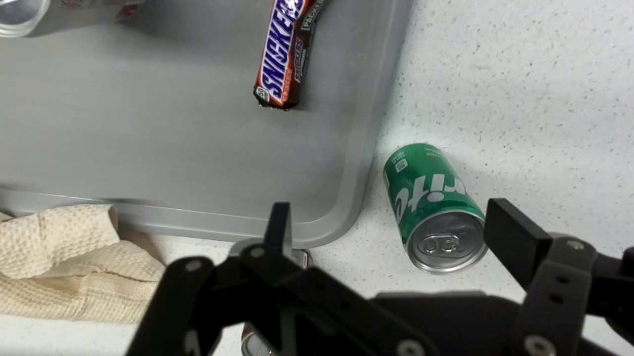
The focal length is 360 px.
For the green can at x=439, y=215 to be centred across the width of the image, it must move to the left.
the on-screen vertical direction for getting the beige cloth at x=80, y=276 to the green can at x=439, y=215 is up
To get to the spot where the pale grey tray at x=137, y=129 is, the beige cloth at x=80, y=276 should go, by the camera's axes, 93 mm to the right, 144 mm up and 68 mm back.
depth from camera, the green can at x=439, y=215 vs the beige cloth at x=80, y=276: closer
